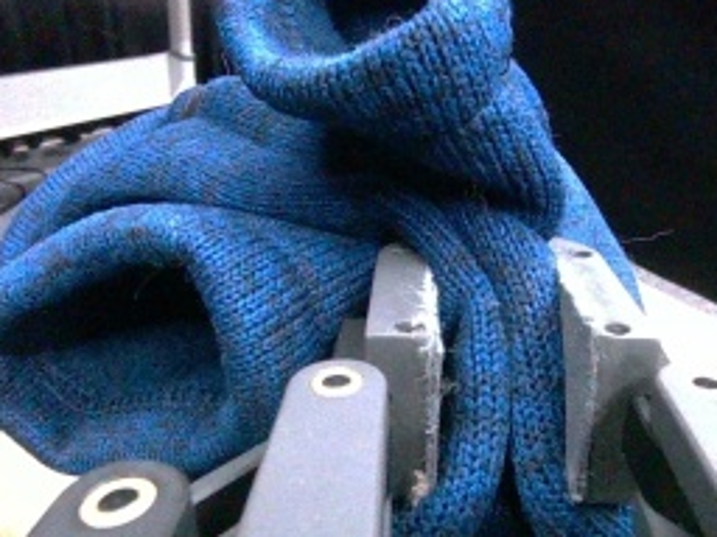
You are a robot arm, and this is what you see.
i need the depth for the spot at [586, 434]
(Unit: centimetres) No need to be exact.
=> 8 cm.
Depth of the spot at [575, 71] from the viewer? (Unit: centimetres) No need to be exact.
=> 82 cm.
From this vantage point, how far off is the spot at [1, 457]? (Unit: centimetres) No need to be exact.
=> 40 cm.
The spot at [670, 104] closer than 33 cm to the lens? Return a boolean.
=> False
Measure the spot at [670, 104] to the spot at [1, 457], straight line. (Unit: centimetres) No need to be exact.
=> 76 cm.
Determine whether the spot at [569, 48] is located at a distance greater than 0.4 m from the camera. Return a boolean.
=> True
